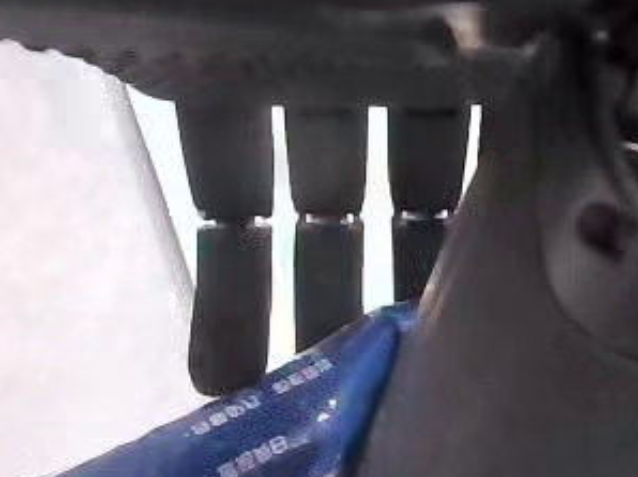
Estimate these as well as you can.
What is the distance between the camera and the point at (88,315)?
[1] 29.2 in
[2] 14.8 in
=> 2
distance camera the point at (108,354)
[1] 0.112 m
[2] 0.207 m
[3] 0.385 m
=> 3
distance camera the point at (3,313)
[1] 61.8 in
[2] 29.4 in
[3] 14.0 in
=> 3
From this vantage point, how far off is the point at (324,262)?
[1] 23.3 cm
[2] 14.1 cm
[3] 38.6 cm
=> 2
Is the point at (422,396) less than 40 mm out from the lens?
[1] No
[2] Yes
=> 1
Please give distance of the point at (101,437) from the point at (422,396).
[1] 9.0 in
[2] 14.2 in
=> 2
